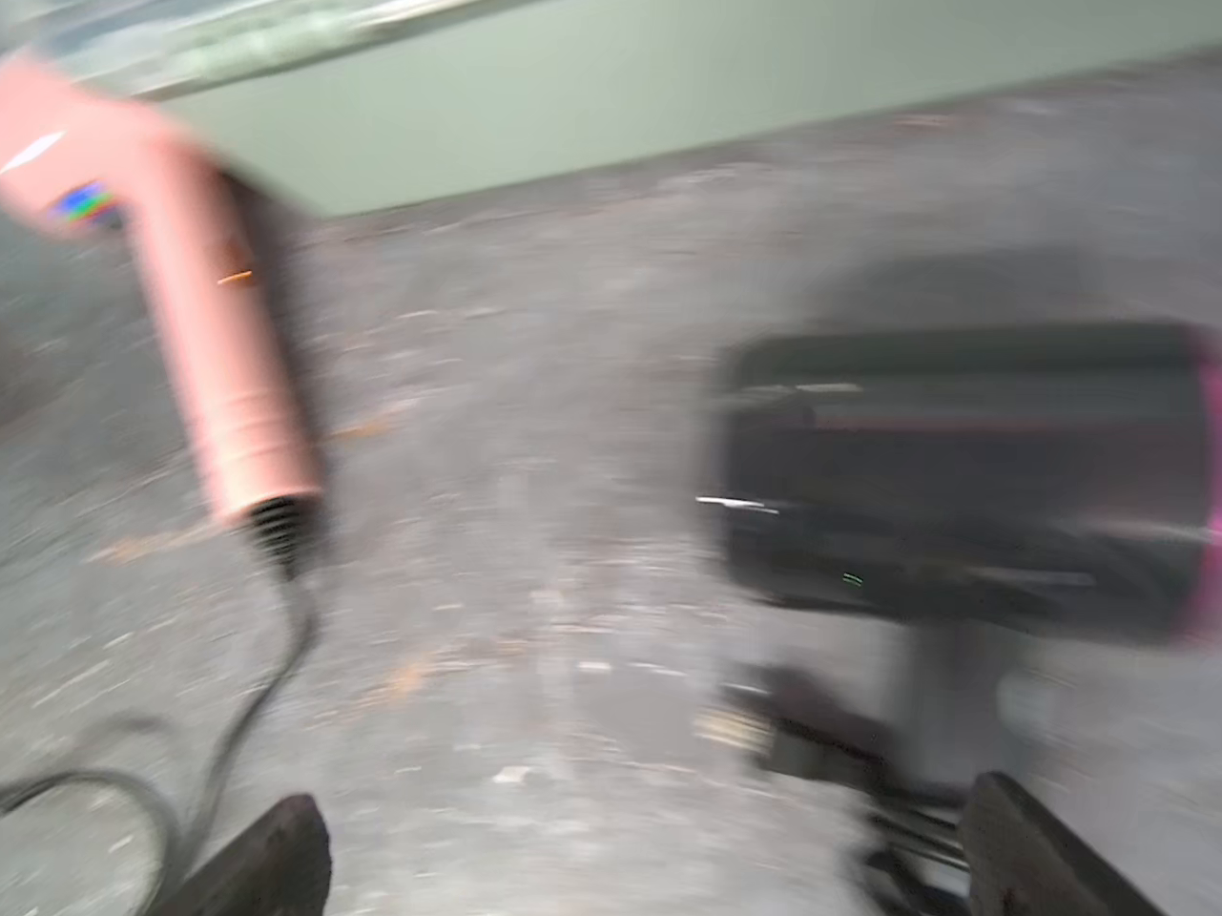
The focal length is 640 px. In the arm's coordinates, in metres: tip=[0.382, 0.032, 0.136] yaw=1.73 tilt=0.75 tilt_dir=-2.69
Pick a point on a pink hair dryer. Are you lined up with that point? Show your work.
Pink hair dryer: at (68, 154)
Going straight down, the gripper lands at: (736, 742)
Offset right in the image ≈ -0.275 m
Offset up in the image ≈ 0.220 m
Image right, in the arm's axes = (cos(yaw), sin(yaw)) = (cos(1.73), sin(1.73)) = (-0.159, 0.987)
Image up, in the arm's axes = (-sin(yaw), cos(yaw)) = (-0.987, -0.159)
Move = offset right × image right + offset up × image up = -0.275 × (-0.159, 0.987) + 0.220 × (-0.987, -0.159) = (-0.173, -0.306) m
New position = tip + move = (0.382, 0.032) + (-0.173, -0.306) = (0.209, -0.274) m
Distance to move = √((-0.173)² + (-0.306)²) = 0.352 m
Lined up (within 0.02 m)? 0.352 ≥ 0.02, so no
